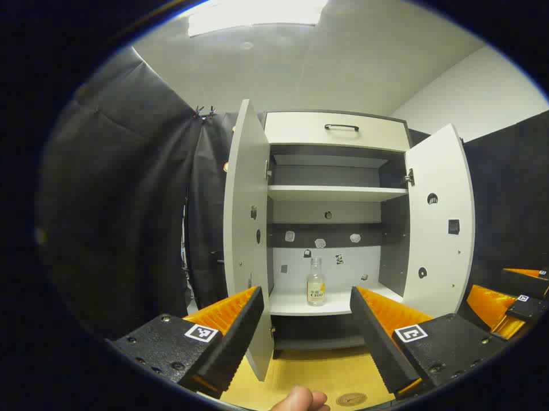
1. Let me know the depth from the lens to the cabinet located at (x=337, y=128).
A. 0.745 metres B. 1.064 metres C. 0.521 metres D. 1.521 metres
C
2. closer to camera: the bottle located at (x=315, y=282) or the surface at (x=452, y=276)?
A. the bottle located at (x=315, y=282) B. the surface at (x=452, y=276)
B
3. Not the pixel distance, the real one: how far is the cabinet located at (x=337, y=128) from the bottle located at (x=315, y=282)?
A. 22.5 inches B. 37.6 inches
A
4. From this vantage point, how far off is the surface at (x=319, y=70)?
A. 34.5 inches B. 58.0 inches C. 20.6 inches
B
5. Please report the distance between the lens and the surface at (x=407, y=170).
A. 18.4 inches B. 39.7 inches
A
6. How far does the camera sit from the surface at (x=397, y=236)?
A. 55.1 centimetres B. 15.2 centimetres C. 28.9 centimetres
A
